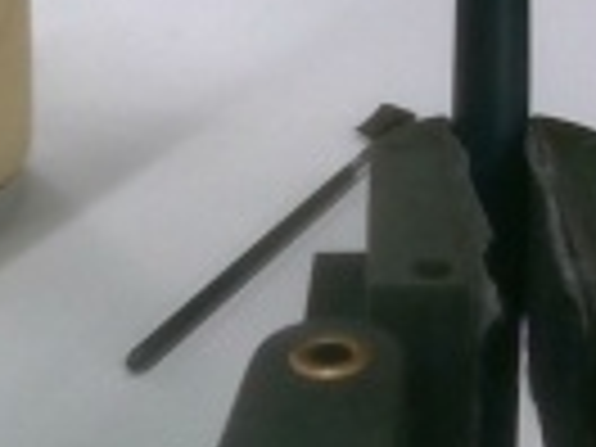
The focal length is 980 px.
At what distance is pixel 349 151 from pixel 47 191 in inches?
4.31

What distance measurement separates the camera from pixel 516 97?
0.088m

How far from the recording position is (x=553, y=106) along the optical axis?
412 millimetres

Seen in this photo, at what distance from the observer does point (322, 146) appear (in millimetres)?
370

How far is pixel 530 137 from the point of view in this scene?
0.089m

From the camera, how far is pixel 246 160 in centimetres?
35.8

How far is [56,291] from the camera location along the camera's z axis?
0.299 meters

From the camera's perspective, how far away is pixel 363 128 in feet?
1.243

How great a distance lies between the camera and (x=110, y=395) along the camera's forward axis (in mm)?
273

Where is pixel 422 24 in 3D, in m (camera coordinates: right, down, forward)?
(0.059, -0.094, 0.453)

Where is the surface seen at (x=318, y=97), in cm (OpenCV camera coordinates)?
(0.9, -5.2, 39.5)

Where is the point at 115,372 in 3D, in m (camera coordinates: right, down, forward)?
(-0.049, 0.040, 0.279)

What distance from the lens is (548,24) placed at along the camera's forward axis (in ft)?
1.540

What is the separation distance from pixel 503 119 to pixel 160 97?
304mm
